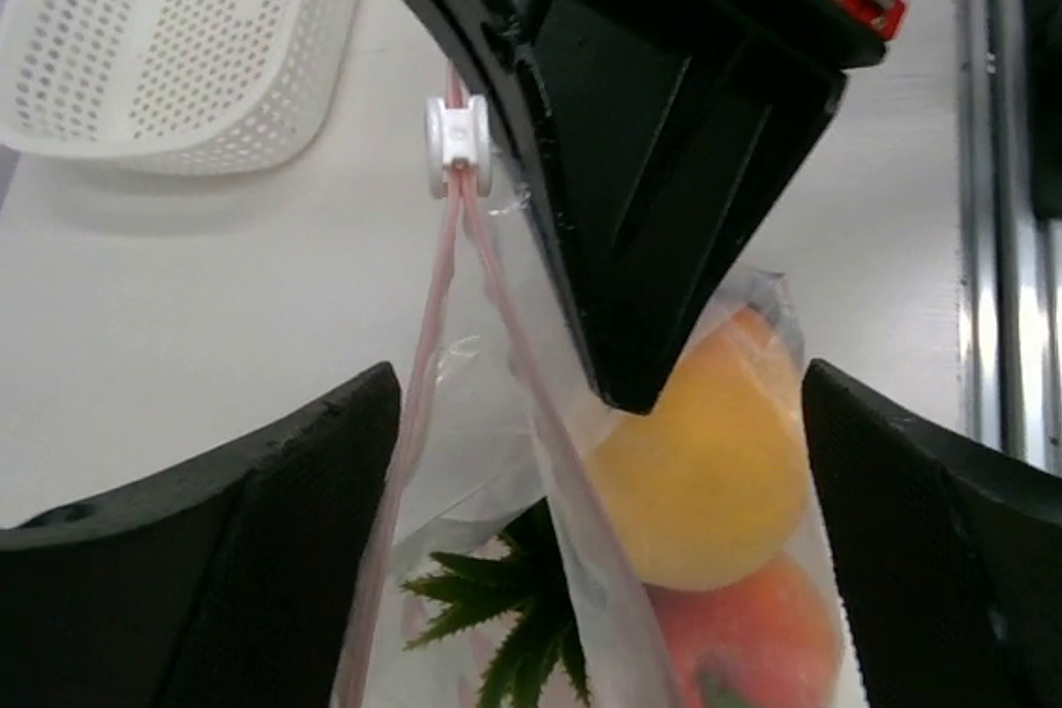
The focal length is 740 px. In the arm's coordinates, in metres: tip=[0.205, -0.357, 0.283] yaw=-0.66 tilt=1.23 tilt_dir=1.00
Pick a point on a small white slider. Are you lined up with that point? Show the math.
Small white slider: pixel (456, 147)
Going straight down, the gripper lands at: (593, 364)
Error right in the image ≈ -0.018 m
Error up in the image ≈ 0.034 m
Image right, in the arm's axes = (cos(yaw), sin(yaw)) = (cos(-0.66), sin(-0.66)) = (0.790, -0.613)
Image up, in the arm's axes = (-sin(yaw), cos(yaw)) = (0.613, 0.790)
Move = error right × image right + error up × image up = -0.018 × (0.790, -0.613) + 0.034 × (0.613, 0.790) = (0.007, 0.038) m
Goal = tip + move = (0.205, -0.357) + (0.007, 0.038) = (0.212, -0.319) m
Distance to move = √(0.007² + 0.038²) = 0.039 m
Lined up (within 0.02 m)? 0.039 ≥ 0.02, so no
